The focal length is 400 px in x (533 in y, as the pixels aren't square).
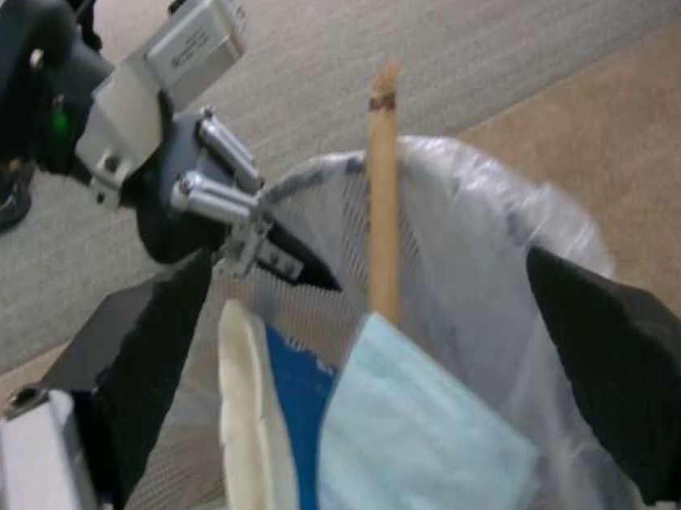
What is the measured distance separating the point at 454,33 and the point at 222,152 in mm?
1156

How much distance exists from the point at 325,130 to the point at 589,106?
60.4 centimetres

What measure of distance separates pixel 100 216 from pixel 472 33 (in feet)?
3.57

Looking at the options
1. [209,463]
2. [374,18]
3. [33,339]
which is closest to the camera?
[209,463]

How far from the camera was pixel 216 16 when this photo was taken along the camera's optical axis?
0.864 ft

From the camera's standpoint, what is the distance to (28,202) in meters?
1.05

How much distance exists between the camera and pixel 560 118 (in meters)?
0.86

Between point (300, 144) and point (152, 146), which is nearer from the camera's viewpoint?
point (152, 146)

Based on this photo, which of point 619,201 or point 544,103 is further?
point 544,103

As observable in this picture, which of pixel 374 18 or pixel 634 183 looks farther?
pixel 374 18

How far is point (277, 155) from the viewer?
0.99 m

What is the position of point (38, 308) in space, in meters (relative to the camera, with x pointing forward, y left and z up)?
(0.819, 0.634, -0.084)

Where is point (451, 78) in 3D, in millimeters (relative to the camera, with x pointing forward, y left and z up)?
(1047, -291, 349)

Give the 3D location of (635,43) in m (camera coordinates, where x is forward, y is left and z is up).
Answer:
(0.972, -0.725, 0.390)

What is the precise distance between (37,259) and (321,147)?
2.287 ft

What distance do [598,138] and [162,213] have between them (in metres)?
0.89

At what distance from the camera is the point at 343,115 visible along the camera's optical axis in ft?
3.42

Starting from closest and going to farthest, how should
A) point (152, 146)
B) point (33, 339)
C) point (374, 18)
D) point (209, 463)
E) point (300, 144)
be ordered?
point (152, 146) < point (209, 463) < point (33, 339) < point (300, 144) < point (374, 18)

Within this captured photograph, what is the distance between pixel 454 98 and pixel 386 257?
90.7cm

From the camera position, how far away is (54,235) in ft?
3.14

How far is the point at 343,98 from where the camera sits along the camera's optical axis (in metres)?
1.09

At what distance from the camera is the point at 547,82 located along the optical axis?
0.95 meters

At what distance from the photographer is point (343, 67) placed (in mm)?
1200
